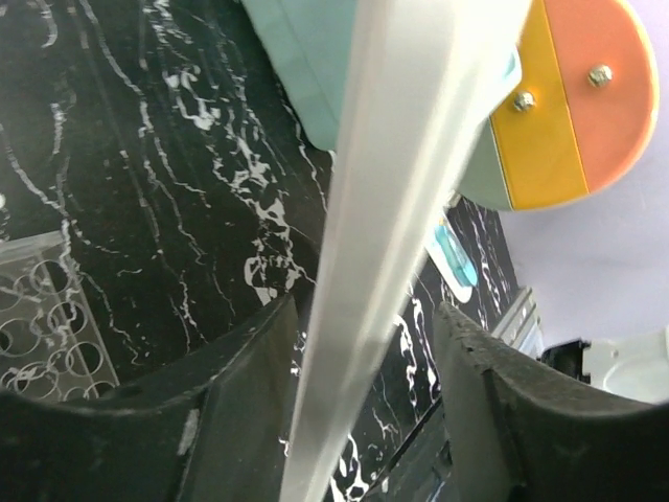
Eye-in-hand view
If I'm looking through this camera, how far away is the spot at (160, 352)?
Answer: Depth: 26.1 centimetres.
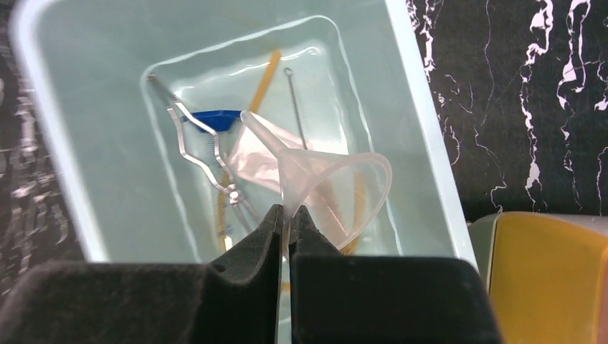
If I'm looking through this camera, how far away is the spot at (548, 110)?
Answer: Depth: 31.7 centimetres.
